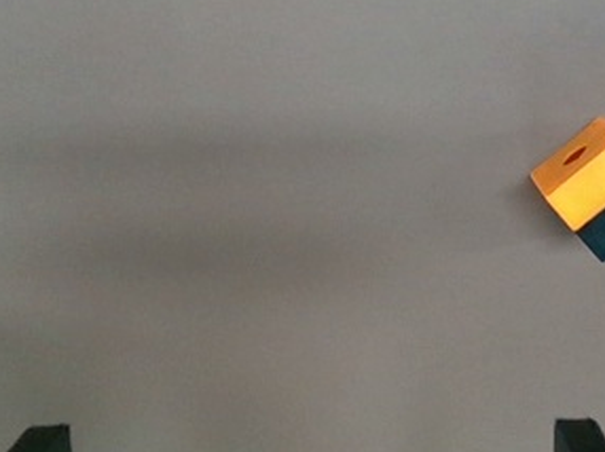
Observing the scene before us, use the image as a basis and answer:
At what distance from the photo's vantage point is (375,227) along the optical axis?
66.3 centimetres

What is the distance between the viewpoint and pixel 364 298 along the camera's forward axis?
682 mm

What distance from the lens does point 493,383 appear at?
691 mm

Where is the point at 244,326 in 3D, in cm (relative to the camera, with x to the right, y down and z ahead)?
(-4.7, 8.2, 70.1)

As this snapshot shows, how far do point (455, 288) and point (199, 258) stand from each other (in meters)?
0.211

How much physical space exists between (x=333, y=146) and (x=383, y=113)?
4.9cm

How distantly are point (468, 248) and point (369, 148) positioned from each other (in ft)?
0.375

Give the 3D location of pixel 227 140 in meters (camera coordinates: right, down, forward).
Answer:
(-0.059, -0.069, 0.656)

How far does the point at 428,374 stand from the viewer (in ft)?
2.283

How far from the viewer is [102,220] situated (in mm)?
687

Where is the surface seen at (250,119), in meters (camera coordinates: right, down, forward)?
(-0.040, -0.085, 0.649)

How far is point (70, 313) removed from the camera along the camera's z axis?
714mm

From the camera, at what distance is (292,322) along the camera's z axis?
0.695 metres

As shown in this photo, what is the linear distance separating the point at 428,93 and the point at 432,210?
0.094 meters

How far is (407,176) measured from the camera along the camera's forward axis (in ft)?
2.126

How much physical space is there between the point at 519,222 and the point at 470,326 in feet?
0.317

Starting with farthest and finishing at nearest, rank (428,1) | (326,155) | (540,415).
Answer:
(540,415) → (326,155) → (428,1)

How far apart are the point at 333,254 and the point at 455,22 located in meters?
0.211

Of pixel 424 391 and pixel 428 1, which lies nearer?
pixel 428 1

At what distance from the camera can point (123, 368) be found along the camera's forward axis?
28.53 inches

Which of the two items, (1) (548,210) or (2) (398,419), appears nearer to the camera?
(1) (548,210)

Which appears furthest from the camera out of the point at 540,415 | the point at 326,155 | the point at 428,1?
the point at 540,415

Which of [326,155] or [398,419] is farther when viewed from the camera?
[398,419]
